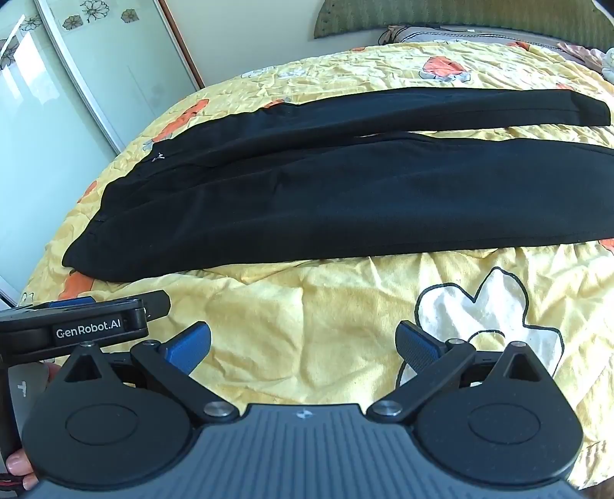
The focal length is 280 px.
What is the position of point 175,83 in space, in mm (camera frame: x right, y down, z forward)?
(-682, -921, 1229)

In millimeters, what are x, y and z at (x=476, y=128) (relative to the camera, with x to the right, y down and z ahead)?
(210, -154, 278)

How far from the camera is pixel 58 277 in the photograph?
1.032 feet

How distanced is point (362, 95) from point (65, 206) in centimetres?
97.2

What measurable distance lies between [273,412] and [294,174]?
10.28 inches

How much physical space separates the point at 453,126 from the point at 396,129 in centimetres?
7.2

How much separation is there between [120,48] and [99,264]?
1.215 metres

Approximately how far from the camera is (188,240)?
247 mm

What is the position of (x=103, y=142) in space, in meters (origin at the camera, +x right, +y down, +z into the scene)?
(-0.786, -0.441, 0.862)

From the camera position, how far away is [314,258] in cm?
21.3

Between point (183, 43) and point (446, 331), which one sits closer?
point (446, 331)

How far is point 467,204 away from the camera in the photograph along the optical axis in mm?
201

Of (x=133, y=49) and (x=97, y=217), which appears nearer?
(x=97, y=217)

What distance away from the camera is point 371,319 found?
175 millimetres

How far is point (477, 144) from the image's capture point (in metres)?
0.249

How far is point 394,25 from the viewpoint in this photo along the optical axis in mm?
1015

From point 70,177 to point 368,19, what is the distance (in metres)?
1.469

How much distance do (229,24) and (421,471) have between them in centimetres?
174.1

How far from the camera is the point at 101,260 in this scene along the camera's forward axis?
283 millimetres

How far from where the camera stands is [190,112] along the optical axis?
609 mm

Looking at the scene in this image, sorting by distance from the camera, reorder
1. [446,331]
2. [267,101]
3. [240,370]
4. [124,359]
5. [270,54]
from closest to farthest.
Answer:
[124,359]
[446,331]
[240,370]
[267,101]
[270,54]

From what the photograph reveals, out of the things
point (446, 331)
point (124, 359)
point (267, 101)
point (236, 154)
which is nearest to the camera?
point (124, 359)

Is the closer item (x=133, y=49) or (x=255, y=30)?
(x=133, y=49)
